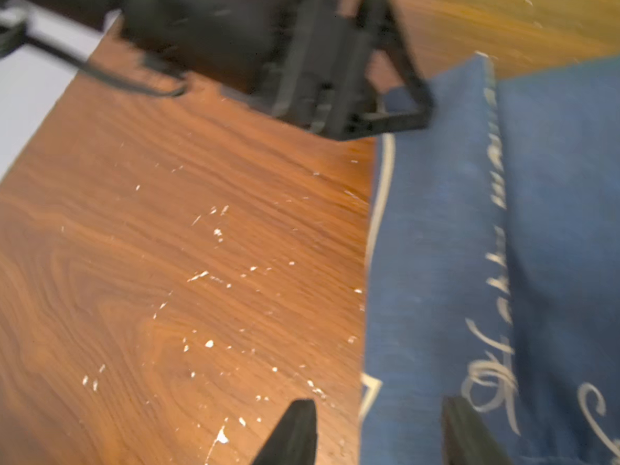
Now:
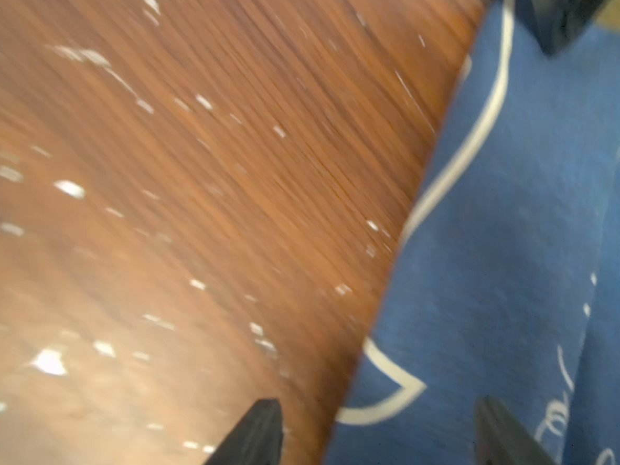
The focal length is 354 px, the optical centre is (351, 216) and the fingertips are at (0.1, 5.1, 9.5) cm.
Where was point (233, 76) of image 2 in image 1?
[262, 246]
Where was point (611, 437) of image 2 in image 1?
[588, 374]
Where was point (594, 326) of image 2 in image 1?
[537, 289]
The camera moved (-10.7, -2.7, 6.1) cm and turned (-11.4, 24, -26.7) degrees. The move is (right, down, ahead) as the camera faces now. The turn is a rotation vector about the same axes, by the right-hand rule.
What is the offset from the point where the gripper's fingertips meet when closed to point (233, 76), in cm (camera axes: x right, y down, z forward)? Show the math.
Same point in image 1: (262, 246)
Lens distortion: small
Corrected for the turn = (262, 246) rotated by (11.4, -24, 26.7) degrees = (89, 81)
Disparity in x = 89 - 233 = -144 px
Pixels from centre = 89 - 351 = -262 px
Depth = (focal length · move right - pixels from centre · move ahead) / disparity = (354 · (-10.7) - (-262) · 6.1) / (-144) = (-3787.8 - (-1598.2)) / (-144) = -2189.6 / (-144) = 15.2 cm
Right of the camera ≈ -5.1 cm
Down from the camera ≈ -5.6 cm
From the fingertips = (right, down, depth) - fingertips = (-5.1, -5.6, 15.2) - (0.1, 5.1, 9.5) = (-5.2, -10.7, 5.7) cm
Between the fingers? no
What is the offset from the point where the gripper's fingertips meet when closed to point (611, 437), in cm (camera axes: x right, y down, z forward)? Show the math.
Same point in image 1: (588, 374)
Lens distortion: small
Corrected for the turn = (588, 374) rotated by (11.4, -24, 26.7) degrees = (347, 324)
Disparity in x = 347 - 611 = -264 px
Pixels from centre = 347 - 351 = -4 px
Depth = (focal length · move right - pixels from centre · move ahead) / disparity = (354 · (-10.7) - (-4) · 6.1) / (-264) = (-3787.8 - (-24.4)) / (-264) = -3763.4 / (-264) = 14.3 cm
Right of the camera ≈ 10.5 cm
Down from the camera ≈ 8.3 cm
From the fingertips = (right, down, depth) - fingertips = (10.5, 8.3, 14.3) - (0.1, 5.1, 9.5) = (10.4, 3.2, 4.8) cm
Between the fingers? no
